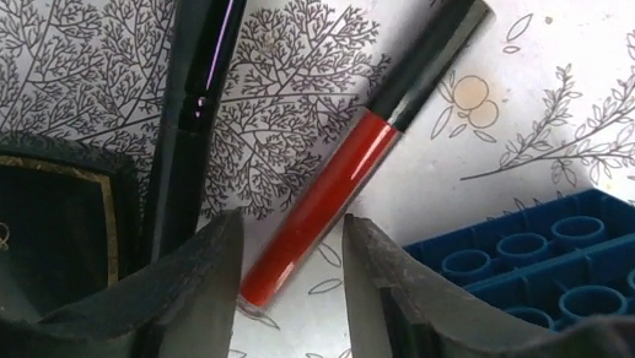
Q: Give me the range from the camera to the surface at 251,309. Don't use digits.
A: Sixteen centimetres.
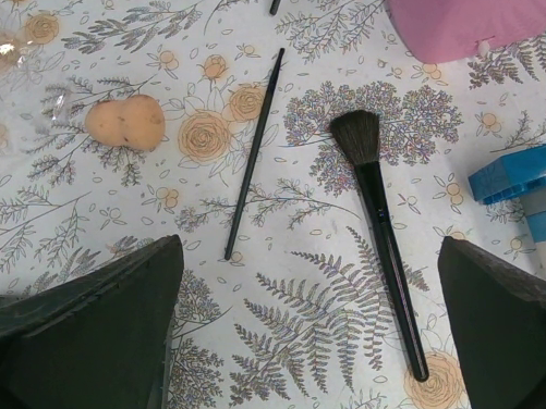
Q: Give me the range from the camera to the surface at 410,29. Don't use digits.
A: Thirty-three centimetres.
